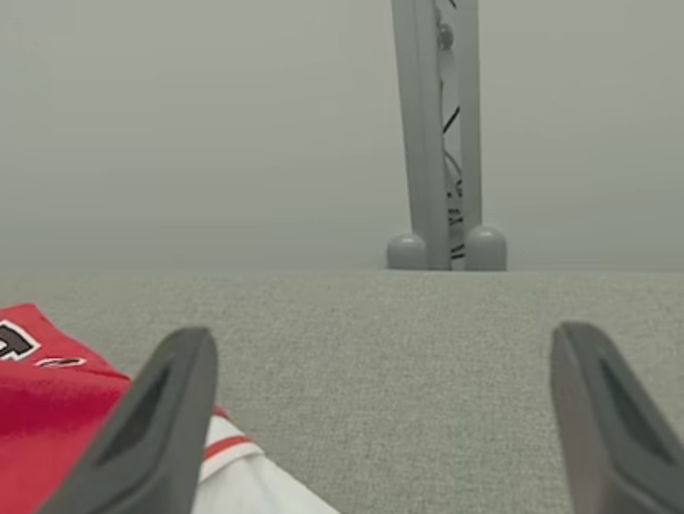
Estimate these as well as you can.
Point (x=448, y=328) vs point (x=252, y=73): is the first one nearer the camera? Yes.
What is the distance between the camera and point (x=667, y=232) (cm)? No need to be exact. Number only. 75
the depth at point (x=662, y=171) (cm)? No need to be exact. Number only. 72
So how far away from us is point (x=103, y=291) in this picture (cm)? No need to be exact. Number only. 50
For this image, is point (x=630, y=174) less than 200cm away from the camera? Yes.
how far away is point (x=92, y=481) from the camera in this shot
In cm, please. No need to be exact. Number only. 8
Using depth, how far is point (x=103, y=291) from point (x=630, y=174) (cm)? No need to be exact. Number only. 47
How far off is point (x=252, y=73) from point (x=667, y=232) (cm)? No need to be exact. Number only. 40
